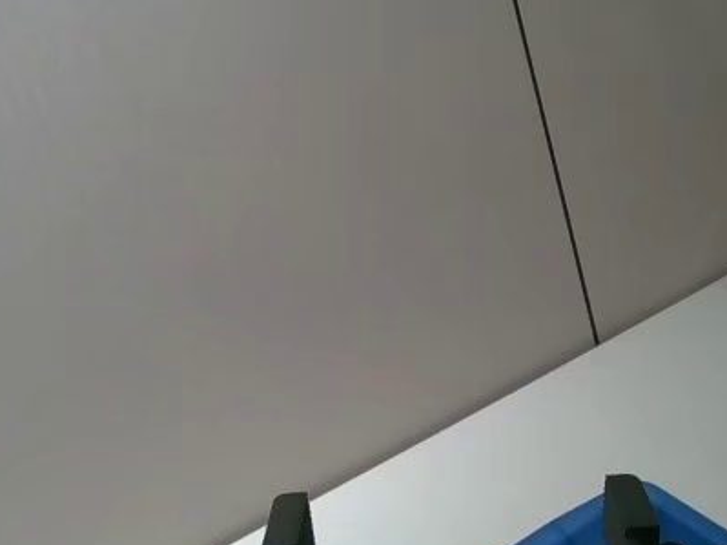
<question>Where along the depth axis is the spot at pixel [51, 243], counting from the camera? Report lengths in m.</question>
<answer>0.452 metres</answer>
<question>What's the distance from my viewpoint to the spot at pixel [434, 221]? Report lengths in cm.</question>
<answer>55.3 centimetres</answer>
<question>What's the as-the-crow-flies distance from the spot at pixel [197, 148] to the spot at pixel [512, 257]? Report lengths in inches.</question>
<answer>10.4 inches</answer>
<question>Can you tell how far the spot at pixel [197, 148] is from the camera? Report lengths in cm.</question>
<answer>47.7 centimetres</answer>
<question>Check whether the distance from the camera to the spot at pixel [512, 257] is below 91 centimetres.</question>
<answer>Yes</answer>
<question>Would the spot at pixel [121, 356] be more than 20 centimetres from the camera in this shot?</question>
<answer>Yes</answer>
